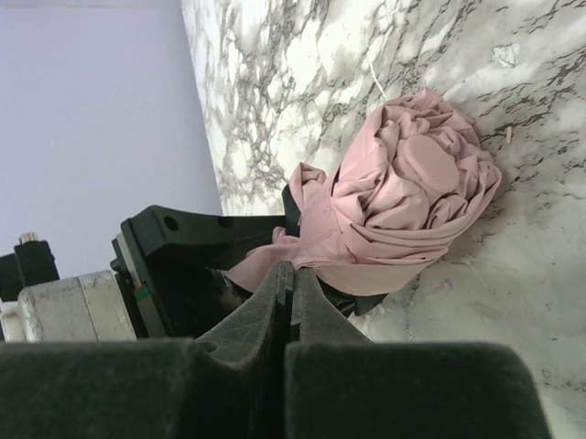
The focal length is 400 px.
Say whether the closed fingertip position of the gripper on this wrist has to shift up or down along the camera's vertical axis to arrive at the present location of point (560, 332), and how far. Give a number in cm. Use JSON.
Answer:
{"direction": "down", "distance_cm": 1.9}

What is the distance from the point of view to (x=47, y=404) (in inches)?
1.22

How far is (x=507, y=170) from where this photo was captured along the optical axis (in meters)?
0.14

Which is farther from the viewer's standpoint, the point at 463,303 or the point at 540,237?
the point at 463,303

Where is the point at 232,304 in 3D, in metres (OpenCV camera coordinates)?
(-0.031, 0.044, 0.206)

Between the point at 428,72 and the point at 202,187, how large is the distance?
25.16 inches

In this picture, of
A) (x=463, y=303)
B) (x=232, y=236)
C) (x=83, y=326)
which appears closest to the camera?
(x=83, y=326)

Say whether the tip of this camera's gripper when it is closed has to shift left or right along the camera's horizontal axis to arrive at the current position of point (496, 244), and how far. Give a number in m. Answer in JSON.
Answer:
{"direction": "right", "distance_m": 0.079}

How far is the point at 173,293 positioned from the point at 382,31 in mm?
159

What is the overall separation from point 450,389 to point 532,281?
0.435 feet

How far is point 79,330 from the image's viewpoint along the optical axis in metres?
0.11

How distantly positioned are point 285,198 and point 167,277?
0.08 m

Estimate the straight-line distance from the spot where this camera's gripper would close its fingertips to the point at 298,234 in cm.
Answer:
4.5

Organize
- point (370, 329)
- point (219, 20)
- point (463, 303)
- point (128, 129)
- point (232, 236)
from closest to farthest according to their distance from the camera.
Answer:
point (463, 303)
point (232, 236)
point (370, 329)
point (219, 20)
point (128, 129)

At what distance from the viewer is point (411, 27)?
0.17 m

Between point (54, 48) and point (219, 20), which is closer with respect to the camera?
point (219, 20)

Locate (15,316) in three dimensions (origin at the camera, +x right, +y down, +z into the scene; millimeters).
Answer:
(-73, 26, 106)

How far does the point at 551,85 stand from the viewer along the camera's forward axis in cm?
12.0

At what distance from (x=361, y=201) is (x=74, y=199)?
2.248ft

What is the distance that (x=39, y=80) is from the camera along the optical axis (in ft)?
2.32

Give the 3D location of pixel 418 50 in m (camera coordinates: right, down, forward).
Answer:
(0.056, -0.075, 0.173)

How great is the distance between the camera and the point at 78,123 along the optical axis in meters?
0.71

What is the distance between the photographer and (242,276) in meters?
0.18

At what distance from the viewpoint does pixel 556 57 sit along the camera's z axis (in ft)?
0.39

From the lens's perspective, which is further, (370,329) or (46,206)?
(46,206)

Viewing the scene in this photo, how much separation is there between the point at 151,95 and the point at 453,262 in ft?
2.36

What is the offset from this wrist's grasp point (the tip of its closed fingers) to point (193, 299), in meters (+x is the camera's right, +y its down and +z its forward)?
(-0.046, 0.016, 0.030)
